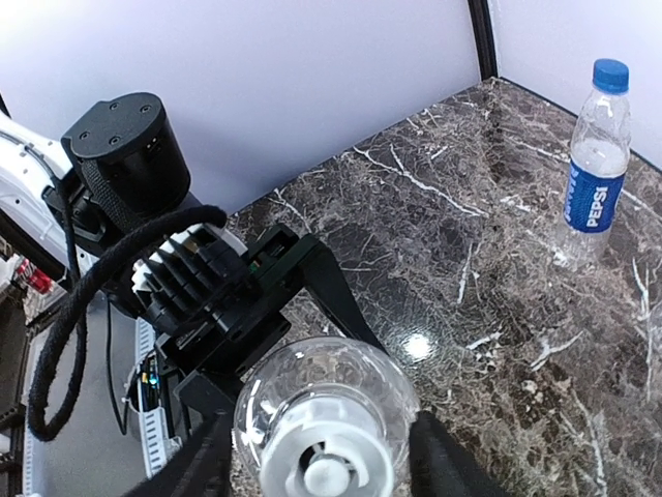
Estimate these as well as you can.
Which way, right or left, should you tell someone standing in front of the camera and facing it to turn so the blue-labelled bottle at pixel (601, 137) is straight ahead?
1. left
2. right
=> 1.
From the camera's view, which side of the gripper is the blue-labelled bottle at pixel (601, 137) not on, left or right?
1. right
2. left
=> 2.
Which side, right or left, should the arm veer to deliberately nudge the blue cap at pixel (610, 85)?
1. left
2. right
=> 2.
